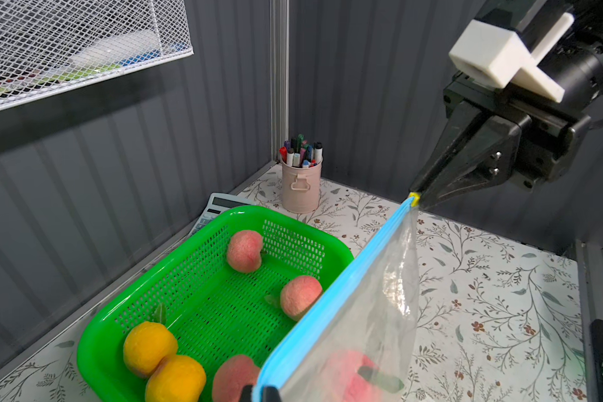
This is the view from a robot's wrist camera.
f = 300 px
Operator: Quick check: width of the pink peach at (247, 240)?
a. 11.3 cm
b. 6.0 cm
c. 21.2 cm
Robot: b. 6.0 cm
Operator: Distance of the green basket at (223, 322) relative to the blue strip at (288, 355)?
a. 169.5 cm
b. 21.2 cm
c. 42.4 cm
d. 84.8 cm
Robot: c. 42.4 cm
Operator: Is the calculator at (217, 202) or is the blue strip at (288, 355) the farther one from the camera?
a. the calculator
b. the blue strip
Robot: a. the calculator
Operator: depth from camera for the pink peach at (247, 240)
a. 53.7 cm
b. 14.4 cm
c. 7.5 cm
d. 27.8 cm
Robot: a. 53.7 cm
